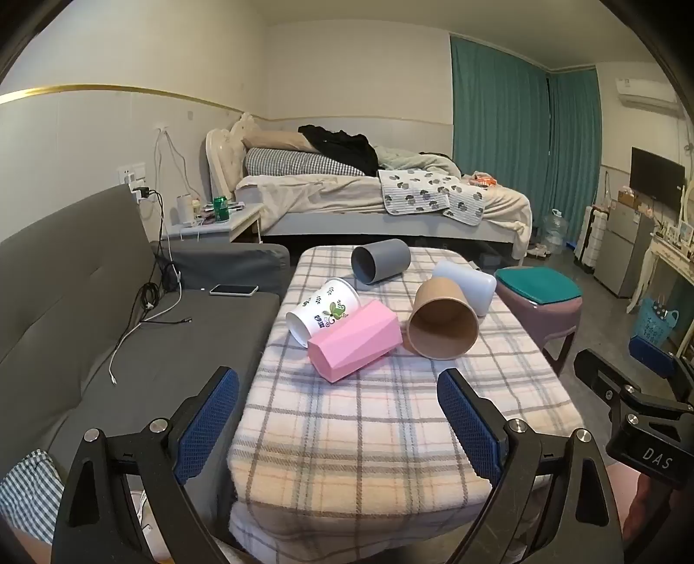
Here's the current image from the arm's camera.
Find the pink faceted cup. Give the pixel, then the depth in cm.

(354, 343), 27.4 cm

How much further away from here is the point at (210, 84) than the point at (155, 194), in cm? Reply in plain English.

Just about 23.2 cm.

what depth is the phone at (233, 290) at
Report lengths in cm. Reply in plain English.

Looks like 86.1 cm.

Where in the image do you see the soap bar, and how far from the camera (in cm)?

I don't see any soap bar in this image.

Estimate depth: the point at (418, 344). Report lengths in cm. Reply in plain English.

Around 32.0 cm.

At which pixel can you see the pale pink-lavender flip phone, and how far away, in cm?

I'd need a view that shows the pale pink-lavender flip phone, and this one doesn't.

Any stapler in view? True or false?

false

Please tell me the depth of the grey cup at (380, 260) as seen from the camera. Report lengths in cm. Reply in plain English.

Estimated at 45.5 cm.

